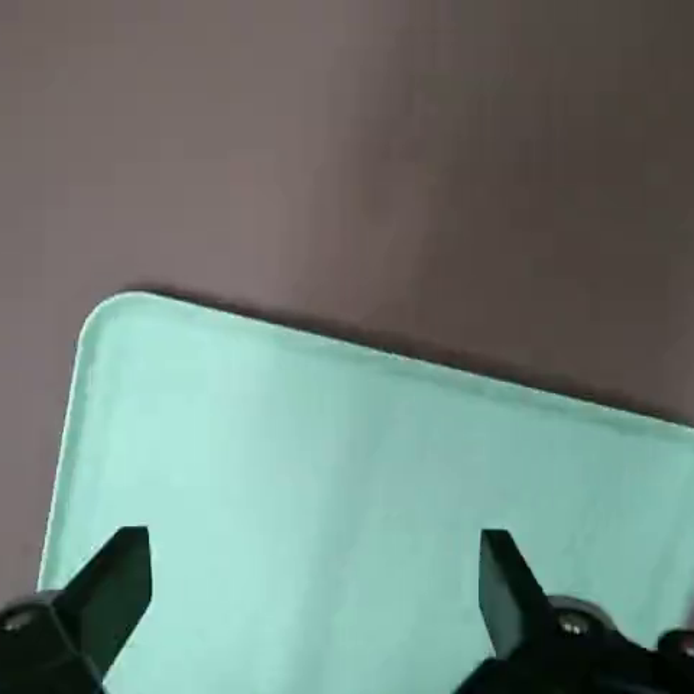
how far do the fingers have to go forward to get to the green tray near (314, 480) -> about 16.3 centimetres
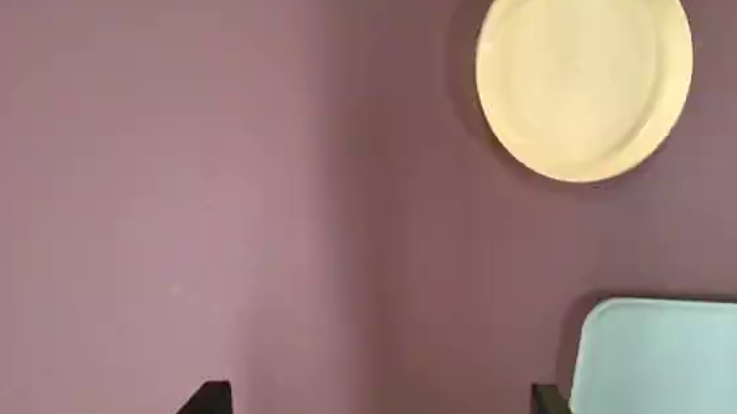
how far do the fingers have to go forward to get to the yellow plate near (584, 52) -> about 29.4 centimetres
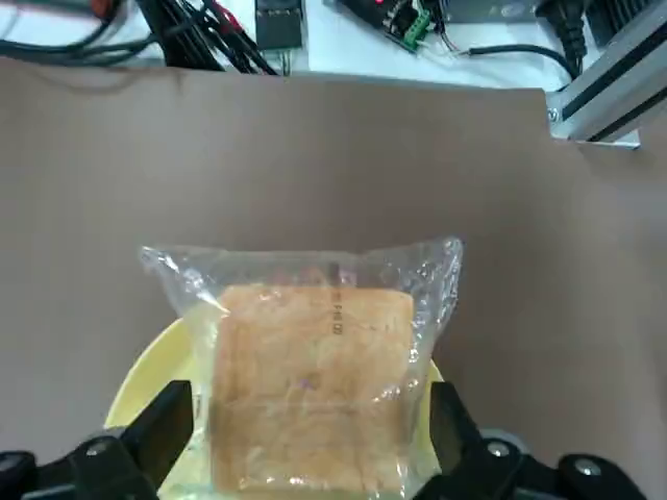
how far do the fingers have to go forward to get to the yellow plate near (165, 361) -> about 5.7 centimetres
